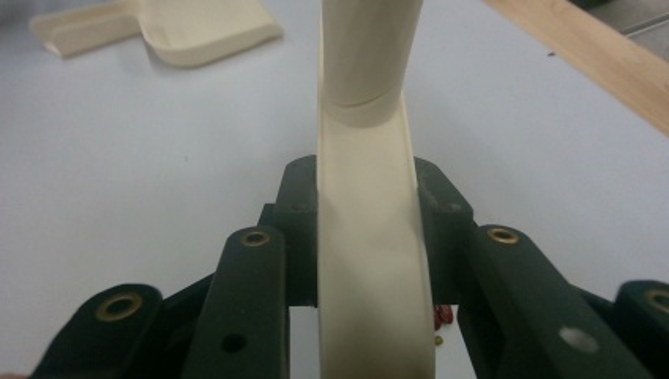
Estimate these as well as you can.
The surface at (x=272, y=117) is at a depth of 242 mm.
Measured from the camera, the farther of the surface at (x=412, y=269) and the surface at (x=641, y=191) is the surface at (x=641, y=191).
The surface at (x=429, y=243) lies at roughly 80 mm from the camera.
